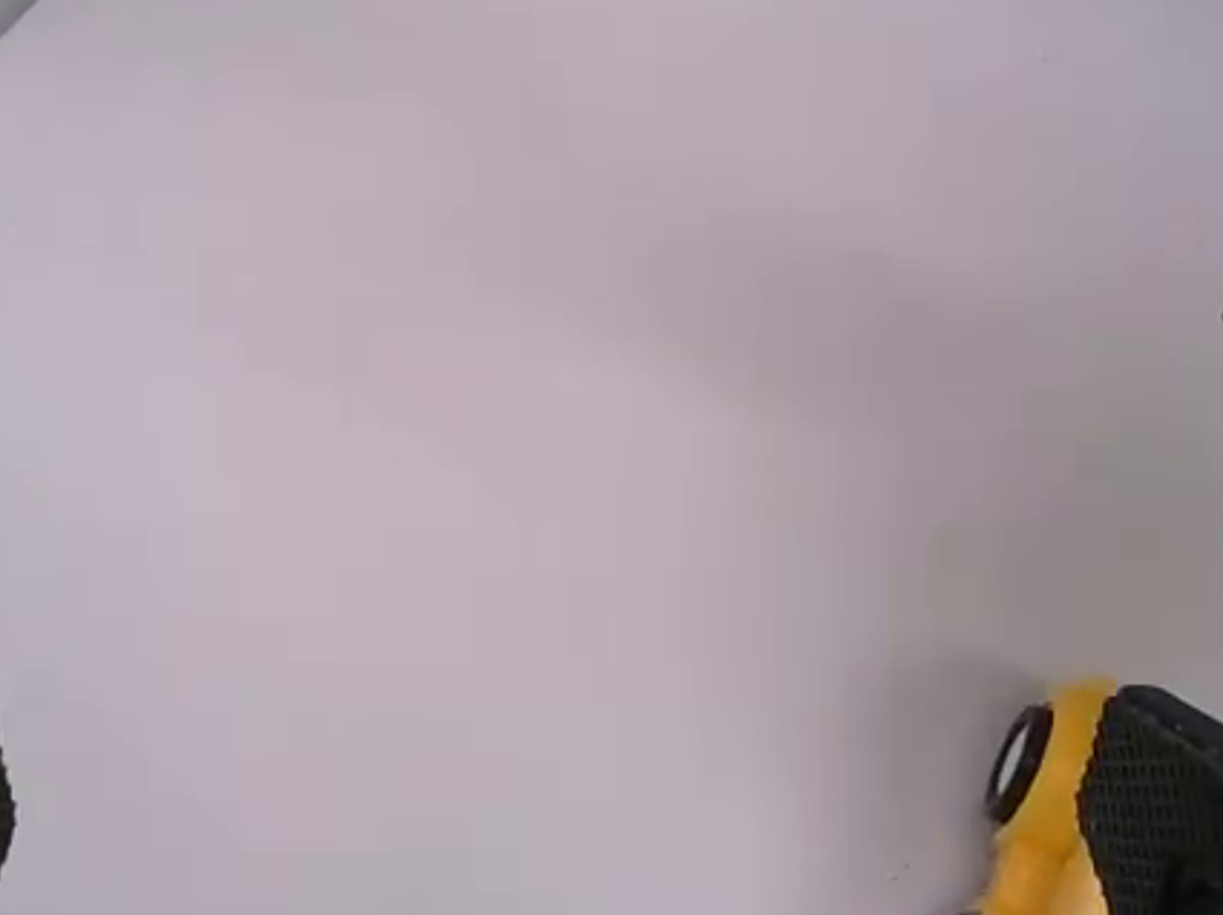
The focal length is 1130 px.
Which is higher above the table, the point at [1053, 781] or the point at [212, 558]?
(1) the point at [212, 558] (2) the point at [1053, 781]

(2) the point at [1053, 781]

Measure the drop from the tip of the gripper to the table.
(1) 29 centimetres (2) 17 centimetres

(2) 17 centimetres

